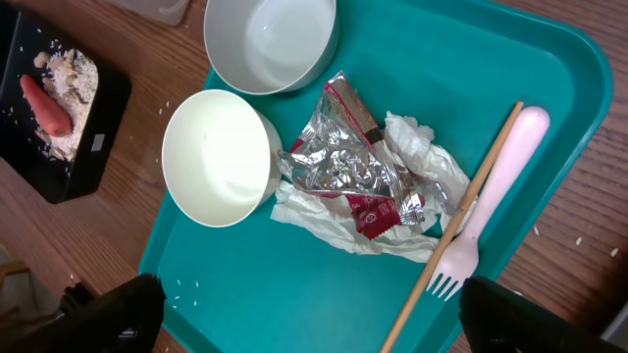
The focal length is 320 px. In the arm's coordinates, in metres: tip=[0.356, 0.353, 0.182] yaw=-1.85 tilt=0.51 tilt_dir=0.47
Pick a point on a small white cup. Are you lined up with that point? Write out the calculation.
Small white cup: pixel (221, 146)
Spot straight below the gripper: (383, 214)
Offset right in the image ~ -0.165 m
Offset up in the image ~ 0.049 m
Image right, in the arm's axes = (cos(yaw), sin(yaw)) = (cos(-1.85), sin(-1.85)) = (-0.276, -0.961)
Image up, in the arm's axes = (-sin(yaw), cos(yaw)) = (0.961, -0.276)
Move = offset right * image right + offset up * image up = -0.165 * (-0.276, -0.961) + 0.049 * (0.961, -0.276) = (0.093, 0.145) m
New position = tip + move = (0.356, 0.353) + (0.093, 0.145) = (0.449, 0.498) m
Length of the move = sqrt(0.093**2 + 0.145**2) = 0.172 m
Lined up (within 0.02 m)? 0.172 >= 0.02, so no
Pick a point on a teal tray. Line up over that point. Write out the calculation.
Teal tray: pixel (444, 59)
Spot straight below the gripper: (383, 214)
Offset right in the image ~ 0.039 m
Offset up in the image ~ 0.115 m
Image right, in the arm's axes = (cos(yaw), sin(yaw)) = (cos(-1.85), sin(-1.85)) = (-0.276, -0.961)
Image up, in the arm's axes = (-sin(yaw), cos(yaw)) = (0.961, -0.276)
Move = offset right * image right + offset up * image up = 0.039 * (-0.276, -0.961) + 0.115 * (0.961, -0.276) = (0.100, -0.069) m
New position = tip + move = (0.356, 0.353) + (0.100, -0.069) = (0.456, 0.284) m
Length of the move = sqrt(0.100**2 + (-0.069)**2) = 0.121 m
Lined up to begin with (within 0.02 m)? 0.121 >= 0.02, so no
